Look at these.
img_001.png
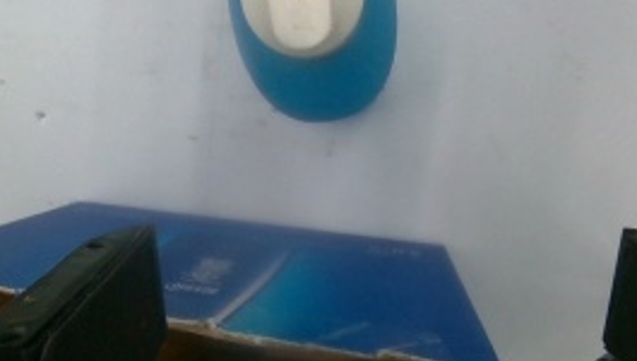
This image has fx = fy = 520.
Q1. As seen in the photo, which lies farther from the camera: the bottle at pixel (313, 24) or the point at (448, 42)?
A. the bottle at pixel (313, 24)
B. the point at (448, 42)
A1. B. the point at (448, 42)

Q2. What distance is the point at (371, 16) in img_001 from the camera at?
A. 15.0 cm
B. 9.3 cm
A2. A. 15.0 cm

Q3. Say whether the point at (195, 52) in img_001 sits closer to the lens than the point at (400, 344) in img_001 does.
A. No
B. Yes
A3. A. No

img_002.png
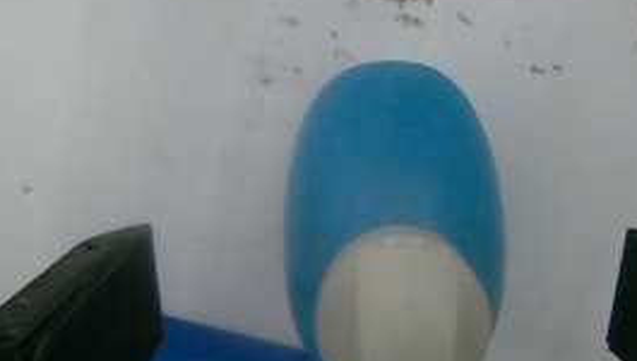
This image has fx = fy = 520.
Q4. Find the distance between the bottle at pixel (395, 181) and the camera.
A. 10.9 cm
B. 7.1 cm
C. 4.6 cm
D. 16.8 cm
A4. A. 10.9 cm

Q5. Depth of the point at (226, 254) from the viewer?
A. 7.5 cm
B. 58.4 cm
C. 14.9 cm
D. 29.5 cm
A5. D. 29.5 cm

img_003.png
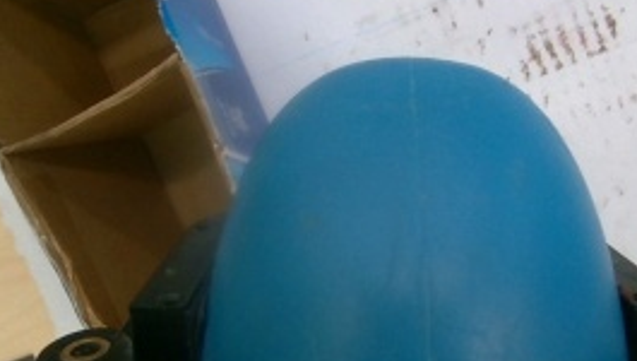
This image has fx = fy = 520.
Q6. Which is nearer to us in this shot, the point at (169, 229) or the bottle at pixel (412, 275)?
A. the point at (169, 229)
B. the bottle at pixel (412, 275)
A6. B. the bottle at pixel (412, 275)

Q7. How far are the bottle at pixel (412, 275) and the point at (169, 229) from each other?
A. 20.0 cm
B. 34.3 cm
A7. B. 34.3 cm

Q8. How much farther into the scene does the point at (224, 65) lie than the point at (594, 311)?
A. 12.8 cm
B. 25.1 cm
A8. B. 25.1 cm

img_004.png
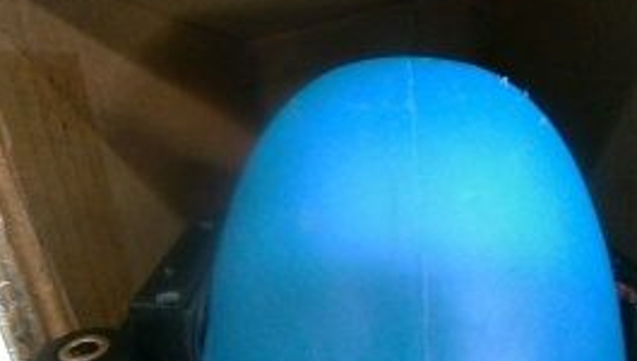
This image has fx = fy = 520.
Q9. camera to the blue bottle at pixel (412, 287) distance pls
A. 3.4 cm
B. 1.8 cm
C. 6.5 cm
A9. C. 6.5 cm

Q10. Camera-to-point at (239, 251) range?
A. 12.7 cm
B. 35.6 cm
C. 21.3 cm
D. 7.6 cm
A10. D. 7.6 cm

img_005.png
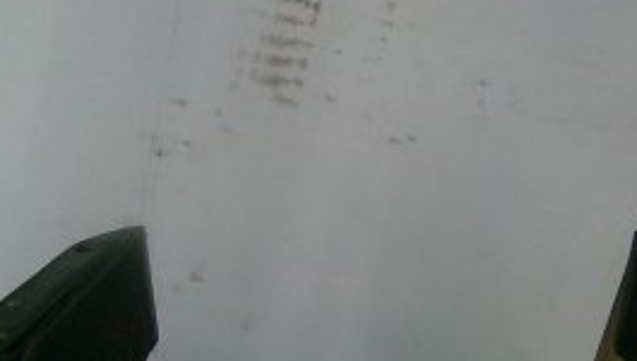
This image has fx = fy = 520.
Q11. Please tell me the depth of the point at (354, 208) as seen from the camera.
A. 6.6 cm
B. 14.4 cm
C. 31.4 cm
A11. C. 31.4 cm

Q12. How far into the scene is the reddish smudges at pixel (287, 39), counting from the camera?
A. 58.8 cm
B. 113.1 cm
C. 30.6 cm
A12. C. 30.6 cm

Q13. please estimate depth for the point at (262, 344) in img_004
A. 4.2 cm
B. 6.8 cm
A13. B. 6.8 cm

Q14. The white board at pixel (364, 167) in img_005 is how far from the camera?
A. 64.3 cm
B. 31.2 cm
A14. B. 31.2 cm

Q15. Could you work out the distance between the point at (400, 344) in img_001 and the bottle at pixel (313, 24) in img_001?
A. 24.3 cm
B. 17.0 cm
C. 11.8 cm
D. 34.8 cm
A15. C. 11.8 cm

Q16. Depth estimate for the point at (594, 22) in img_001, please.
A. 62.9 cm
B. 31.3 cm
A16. B. 31.3 cm

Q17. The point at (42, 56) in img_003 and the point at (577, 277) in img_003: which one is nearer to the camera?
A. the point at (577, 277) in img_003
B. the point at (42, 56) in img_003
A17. A. the point at (577, 277) in img_003

